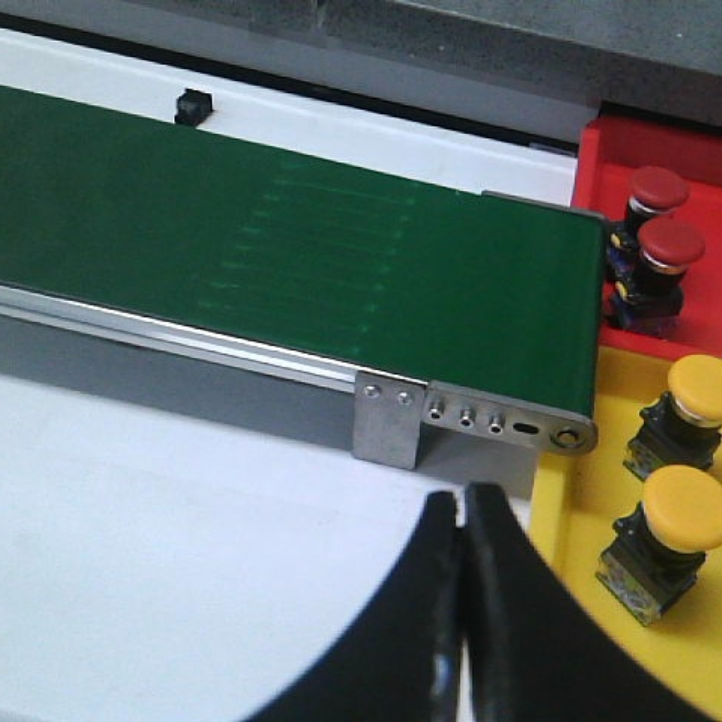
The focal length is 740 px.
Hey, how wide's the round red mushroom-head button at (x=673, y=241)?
3.7 centimeters.
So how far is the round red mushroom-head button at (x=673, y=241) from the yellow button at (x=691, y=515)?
17.6 centimeters.
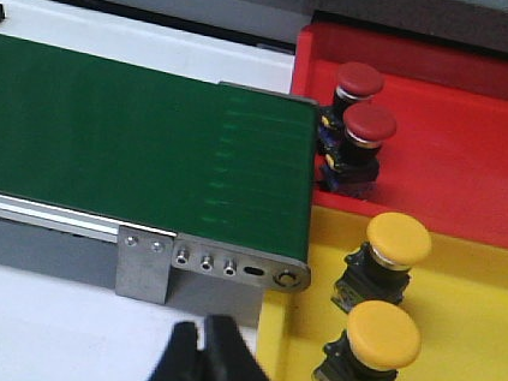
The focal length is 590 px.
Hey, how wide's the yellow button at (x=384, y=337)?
3.6 centimeters.
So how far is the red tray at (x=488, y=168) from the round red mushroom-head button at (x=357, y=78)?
16.0 centimeters.
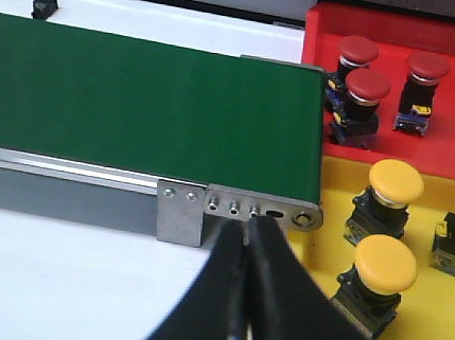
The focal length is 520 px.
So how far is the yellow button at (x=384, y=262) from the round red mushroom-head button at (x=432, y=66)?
22.1 centimeters.
